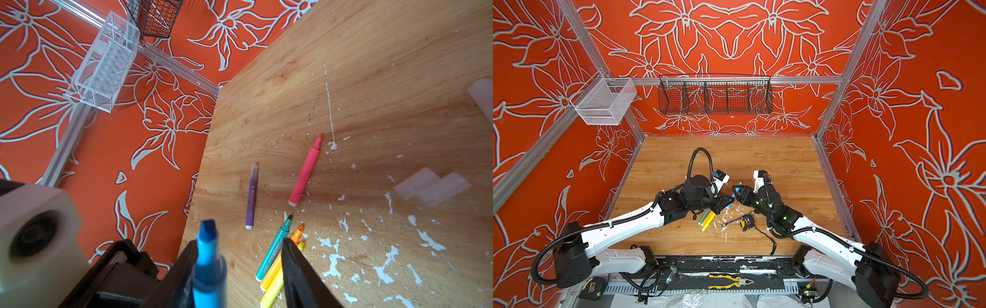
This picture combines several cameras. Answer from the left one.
I need to point straight at the green pen at (275, 250). How much left/right, how much up/down?

6.0 cm to the right, then 18.6 cm down

L/R offset to the pink pen at (305, 173) from the tips?

11.2 cm to the right

vertical offset of the yellow pen at (272, 290) from the tool axis in the end effector's frame?

21.9 cm down

Is the target, the purple pen at (252, 195), left or right of where the fingers are?

Right

is the yellow pen at (272, 290) more right than the gripper fingers

Yes

Robot, is the orange pen at (295, 234) under 40 cm from your finger tips?

Yes

What's the depth to the purple pen at (252, 195)?

38.5 cm

